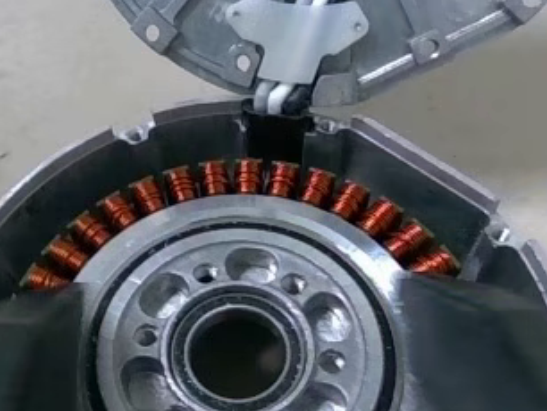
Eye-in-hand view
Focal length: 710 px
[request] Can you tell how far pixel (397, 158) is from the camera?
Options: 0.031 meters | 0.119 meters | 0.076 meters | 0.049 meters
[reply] 0.119 meters
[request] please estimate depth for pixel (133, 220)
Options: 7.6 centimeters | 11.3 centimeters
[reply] 11.3 centimeters
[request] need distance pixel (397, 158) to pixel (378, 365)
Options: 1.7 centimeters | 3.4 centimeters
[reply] 3.4 centimeters
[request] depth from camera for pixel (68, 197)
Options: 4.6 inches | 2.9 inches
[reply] 4.6 inches
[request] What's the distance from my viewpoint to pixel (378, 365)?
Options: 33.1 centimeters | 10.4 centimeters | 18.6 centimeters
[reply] 10.4 centimeters
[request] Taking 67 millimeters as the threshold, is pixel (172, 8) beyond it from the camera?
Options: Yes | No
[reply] Yes
